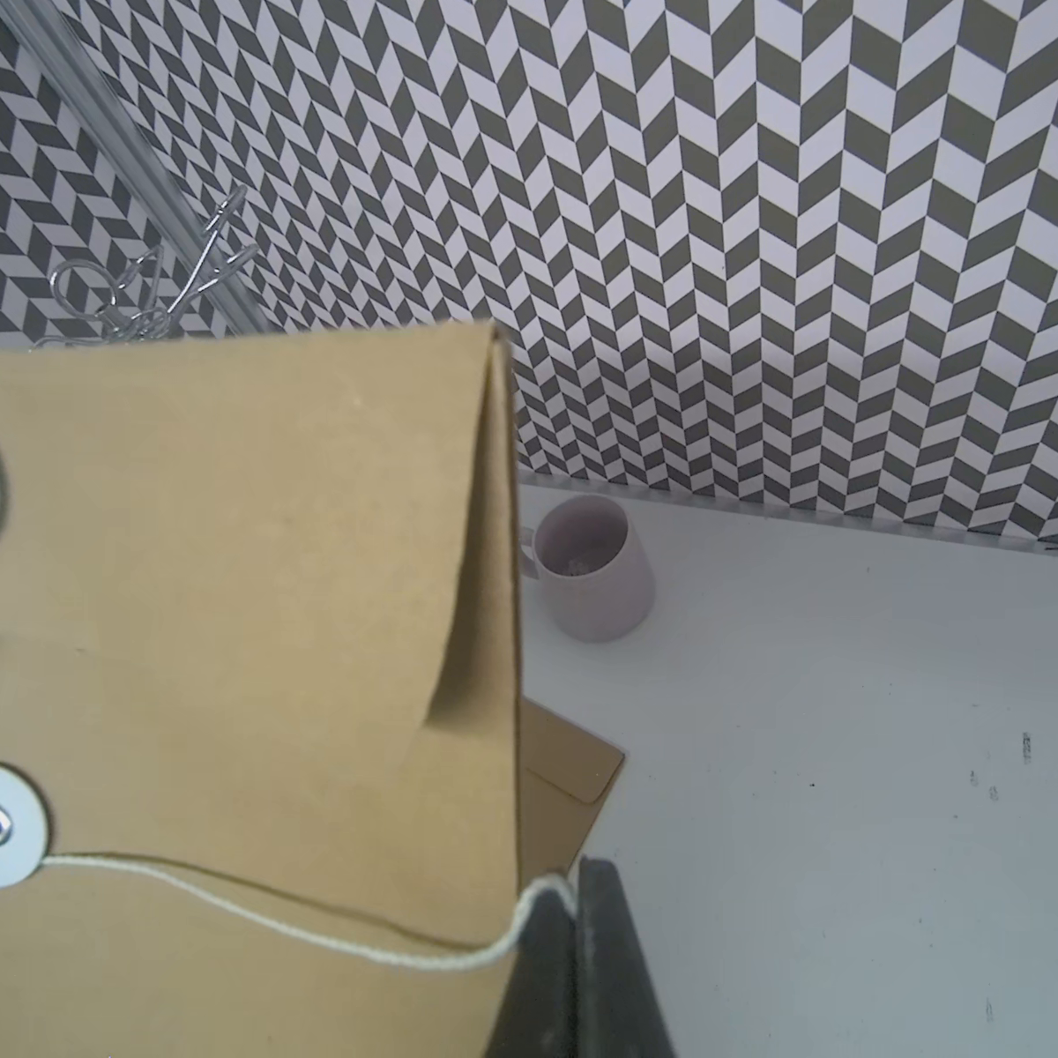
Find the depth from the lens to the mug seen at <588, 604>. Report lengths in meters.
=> About 0.510 meters
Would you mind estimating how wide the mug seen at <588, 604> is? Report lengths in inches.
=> About 3.7 inches
